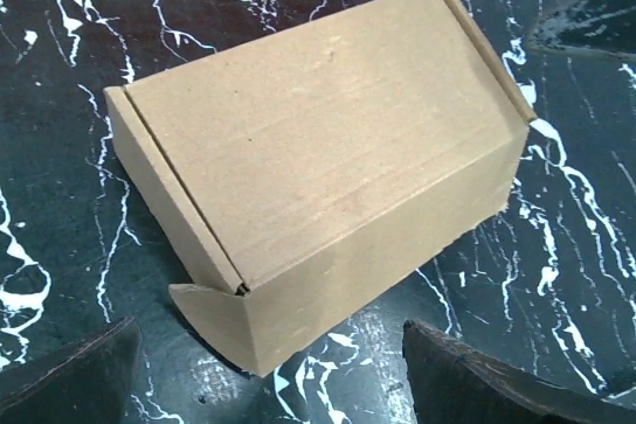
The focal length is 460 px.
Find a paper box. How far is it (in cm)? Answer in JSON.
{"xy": [319, 162], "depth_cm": 18.4}
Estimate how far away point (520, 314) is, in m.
0.258
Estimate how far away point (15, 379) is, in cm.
9.0
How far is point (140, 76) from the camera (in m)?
0.229
